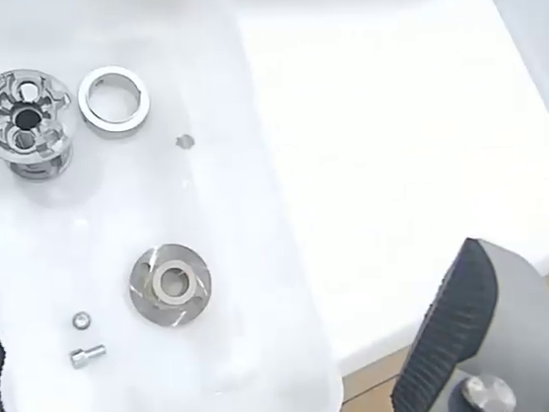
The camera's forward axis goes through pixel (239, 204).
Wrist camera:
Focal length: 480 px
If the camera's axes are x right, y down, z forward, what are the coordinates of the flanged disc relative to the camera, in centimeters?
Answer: (-3.5, 4.9, 32.1)
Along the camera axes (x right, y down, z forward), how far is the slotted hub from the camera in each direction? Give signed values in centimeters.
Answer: (-11.7, -5.1, 27.7)
